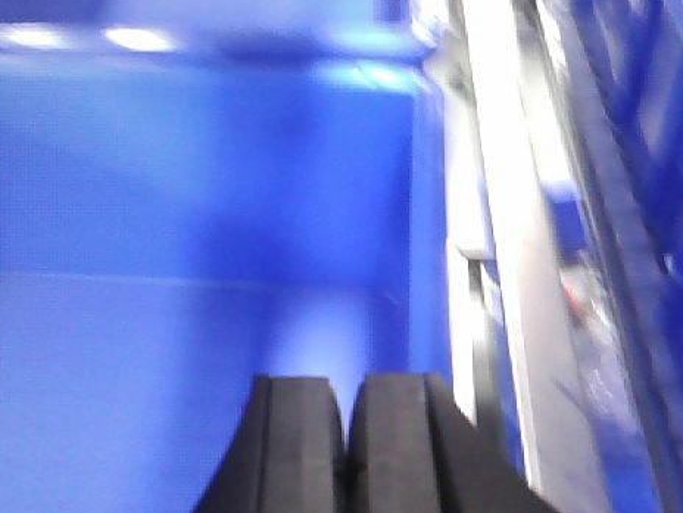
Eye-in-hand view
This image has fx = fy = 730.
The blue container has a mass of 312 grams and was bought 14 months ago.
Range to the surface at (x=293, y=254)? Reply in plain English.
Depth: 46.1 cm.

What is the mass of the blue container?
The blue container has a mass of 312 grams.

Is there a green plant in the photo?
No, there isn't.

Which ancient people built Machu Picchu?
The Inca.

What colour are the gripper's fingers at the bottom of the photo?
The fingers are dark grey or black.

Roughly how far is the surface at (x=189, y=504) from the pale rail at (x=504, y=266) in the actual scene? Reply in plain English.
It's about 26.2 cm.

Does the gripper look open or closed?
Closed, or very nearly.

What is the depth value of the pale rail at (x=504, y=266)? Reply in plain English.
The depth is 51.6 cm.

